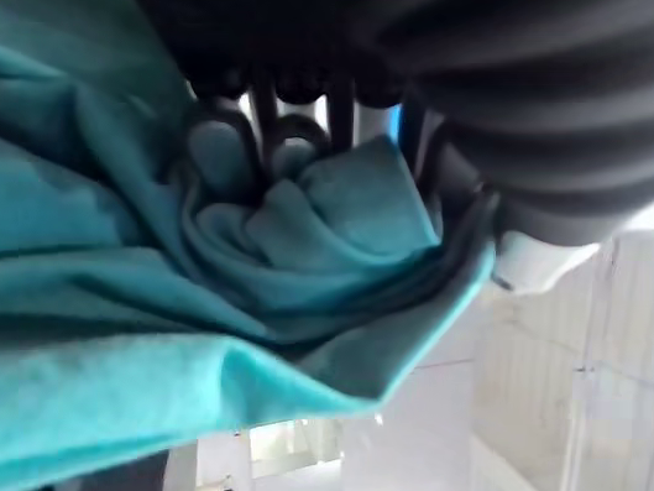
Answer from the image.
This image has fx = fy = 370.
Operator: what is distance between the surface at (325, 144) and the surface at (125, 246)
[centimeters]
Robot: 4.5 cm
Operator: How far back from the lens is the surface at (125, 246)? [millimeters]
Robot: 75 mm
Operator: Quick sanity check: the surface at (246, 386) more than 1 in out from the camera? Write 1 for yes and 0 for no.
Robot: 1
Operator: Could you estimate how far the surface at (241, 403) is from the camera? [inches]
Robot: 2.9 in
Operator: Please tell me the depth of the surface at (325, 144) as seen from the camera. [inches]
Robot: 3.2 in
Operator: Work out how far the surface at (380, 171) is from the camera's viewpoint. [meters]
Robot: 0.073 m
